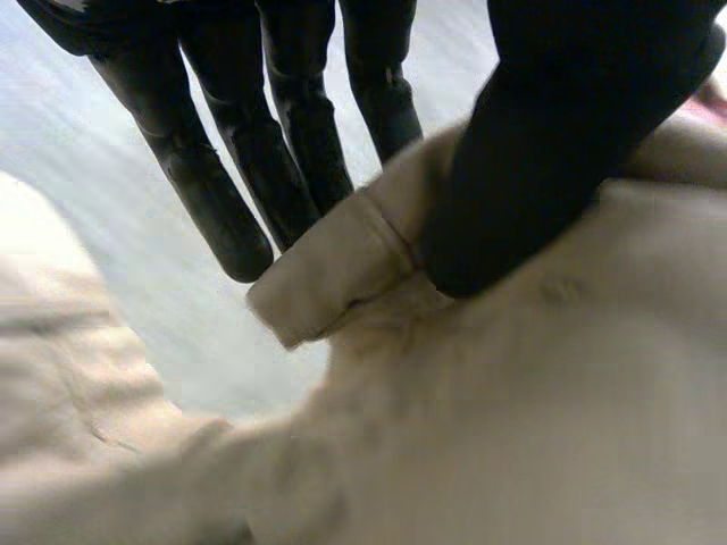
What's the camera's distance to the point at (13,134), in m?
Approx. 0.530 meters.
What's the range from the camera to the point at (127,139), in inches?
Approx. 24.9 inches.
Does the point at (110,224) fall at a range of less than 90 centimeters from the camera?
Yes.
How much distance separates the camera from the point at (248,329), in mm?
Approx. 722 millimeters.
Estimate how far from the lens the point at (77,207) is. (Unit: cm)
Approx. 56.8 centimeters.
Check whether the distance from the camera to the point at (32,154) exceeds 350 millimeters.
Yes.
